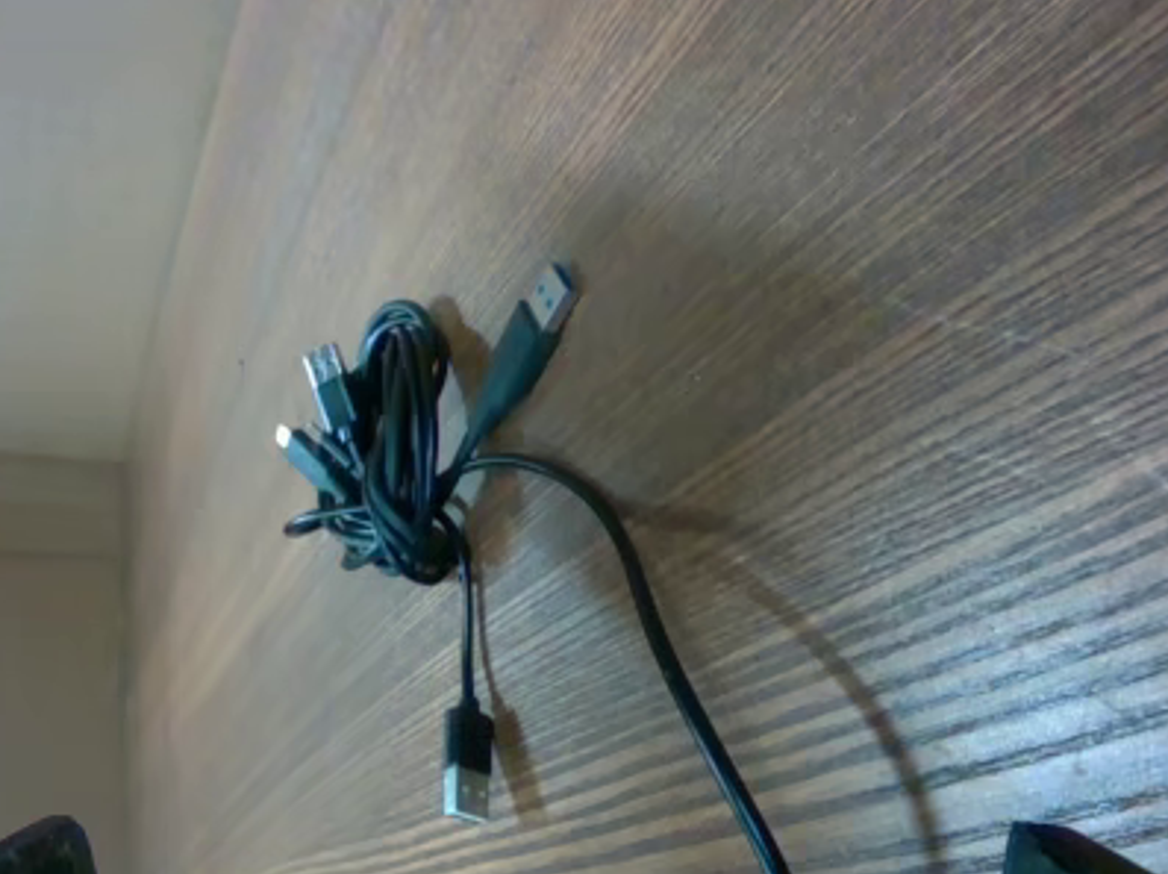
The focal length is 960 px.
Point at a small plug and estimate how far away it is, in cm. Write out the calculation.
Location: (469, 725)
Edge pixels: (465, 819), (470, 707)
Apparent size = sqrt((470 - 465)^2 + (819 - 707)^2) = 112 px
Real size: about 3.0 cm
Depth = focal length * real size / apparent size = 960 * 3.0 / 112 = 25.7 cm
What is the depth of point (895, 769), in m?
0.145
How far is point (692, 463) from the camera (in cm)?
19.0
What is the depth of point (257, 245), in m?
0.526
